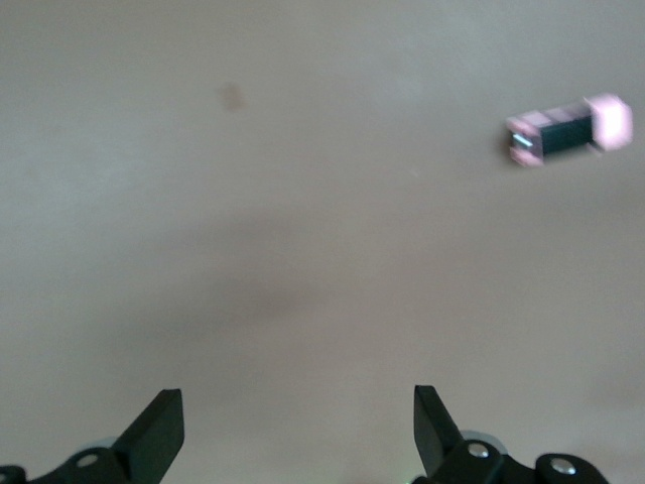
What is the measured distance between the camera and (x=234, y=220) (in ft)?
1.675

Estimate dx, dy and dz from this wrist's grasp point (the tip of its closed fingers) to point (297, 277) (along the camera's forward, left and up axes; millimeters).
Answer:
(367, 27, 20)

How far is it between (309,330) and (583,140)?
426 mm

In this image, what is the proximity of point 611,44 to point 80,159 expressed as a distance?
2.143ft

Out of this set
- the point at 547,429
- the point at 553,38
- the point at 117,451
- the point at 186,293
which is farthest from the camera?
the point at 547,429

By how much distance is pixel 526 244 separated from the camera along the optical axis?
1.682 ft

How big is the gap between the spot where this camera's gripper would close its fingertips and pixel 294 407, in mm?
464

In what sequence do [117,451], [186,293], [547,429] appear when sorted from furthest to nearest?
1. [547,429]
2. [186,293]
3. [117,451]

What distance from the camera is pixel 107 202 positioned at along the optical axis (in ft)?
1.661

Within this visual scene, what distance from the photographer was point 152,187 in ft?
1.642

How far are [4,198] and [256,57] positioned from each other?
37.6 cm

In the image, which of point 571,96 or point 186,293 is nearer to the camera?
point 571,96

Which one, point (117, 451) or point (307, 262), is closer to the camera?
point (117, 451)

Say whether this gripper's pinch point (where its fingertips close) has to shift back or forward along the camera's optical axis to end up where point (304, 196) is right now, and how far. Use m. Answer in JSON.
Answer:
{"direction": "forward", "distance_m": 0.337}

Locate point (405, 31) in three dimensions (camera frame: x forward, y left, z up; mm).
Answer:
(446, -92, 247)

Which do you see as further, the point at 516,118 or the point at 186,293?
the point at 186,293

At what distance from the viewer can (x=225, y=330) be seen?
0.555 m

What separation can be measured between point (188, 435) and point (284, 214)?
15.07 inches

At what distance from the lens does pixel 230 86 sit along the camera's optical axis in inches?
18.33

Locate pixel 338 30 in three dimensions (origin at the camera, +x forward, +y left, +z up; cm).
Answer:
(44.7, -1.4, 24.8)

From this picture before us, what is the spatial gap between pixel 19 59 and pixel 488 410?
775mm

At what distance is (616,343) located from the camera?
1.792 ft

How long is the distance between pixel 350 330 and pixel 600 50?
0.457 meters

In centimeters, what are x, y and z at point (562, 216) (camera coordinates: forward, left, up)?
(50.2, -30.7, 3.9)

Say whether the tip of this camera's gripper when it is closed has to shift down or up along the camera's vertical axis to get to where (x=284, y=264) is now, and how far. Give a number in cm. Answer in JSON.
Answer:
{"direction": "up", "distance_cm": 3.8}

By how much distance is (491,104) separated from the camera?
18.35 inches

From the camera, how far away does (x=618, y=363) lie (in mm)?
554
